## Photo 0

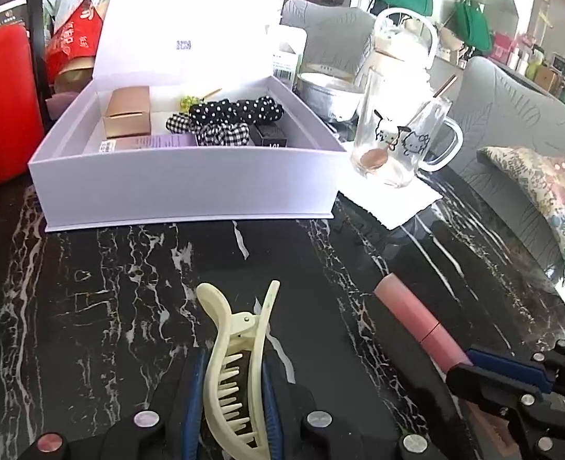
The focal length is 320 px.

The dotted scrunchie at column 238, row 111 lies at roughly 29.9cm from the camera.
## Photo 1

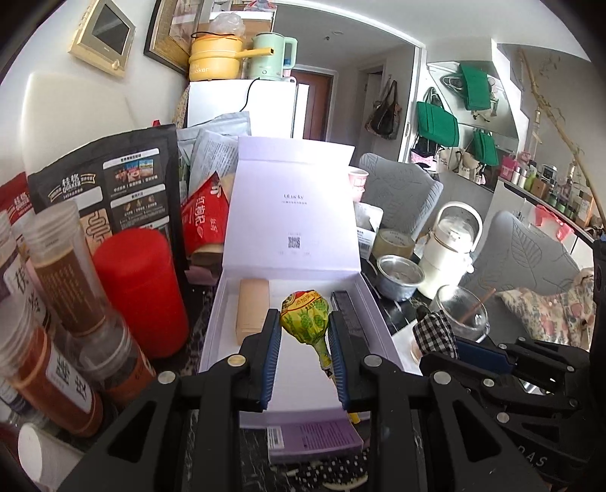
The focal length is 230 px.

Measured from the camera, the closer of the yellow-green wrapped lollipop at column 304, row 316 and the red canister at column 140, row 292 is the yellow-green wrapped lollipop.
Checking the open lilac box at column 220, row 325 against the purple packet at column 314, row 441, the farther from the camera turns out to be the open lilac box.
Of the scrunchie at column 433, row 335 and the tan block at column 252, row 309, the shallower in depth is the scrunchie.
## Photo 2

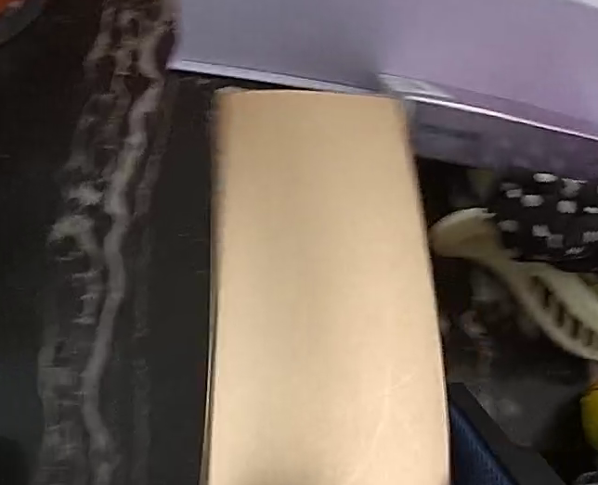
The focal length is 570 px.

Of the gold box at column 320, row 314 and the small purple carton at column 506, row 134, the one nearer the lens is the gold box.
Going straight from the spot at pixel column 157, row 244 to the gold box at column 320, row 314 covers 6.4cm.
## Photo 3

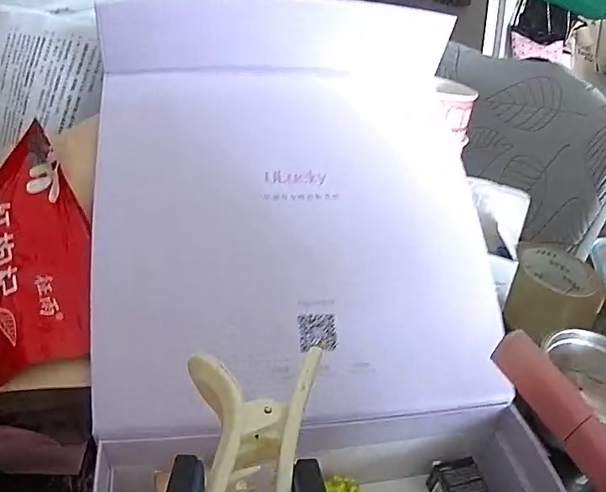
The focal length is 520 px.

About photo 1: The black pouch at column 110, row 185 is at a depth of 21.7cm.
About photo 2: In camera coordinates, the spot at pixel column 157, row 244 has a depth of 15.2cm.
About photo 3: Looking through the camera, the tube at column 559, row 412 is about 14.6cm away.
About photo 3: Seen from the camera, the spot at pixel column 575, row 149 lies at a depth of 56.4cm.
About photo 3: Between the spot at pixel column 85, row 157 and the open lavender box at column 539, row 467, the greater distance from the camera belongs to the spot at pixel column 85, row 157.
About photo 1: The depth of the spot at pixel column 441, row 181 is 192.1cm.
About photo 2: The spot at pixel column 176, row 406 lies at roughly 13.0cm from the camera.
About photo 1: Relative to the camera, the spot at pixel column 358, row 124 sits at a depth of 265.4cm.
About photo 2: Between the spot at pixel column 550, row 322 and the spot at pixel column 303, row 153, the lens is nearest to the spot at pixel column 303, row 153.
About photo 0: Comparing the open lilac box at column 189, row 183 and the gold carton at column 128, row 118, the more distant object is the gold carton.
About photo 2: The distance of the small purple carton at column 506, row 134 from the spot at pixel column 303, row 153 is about 5.7cm.
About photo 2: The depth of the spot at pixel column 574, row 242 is 11.9cm.
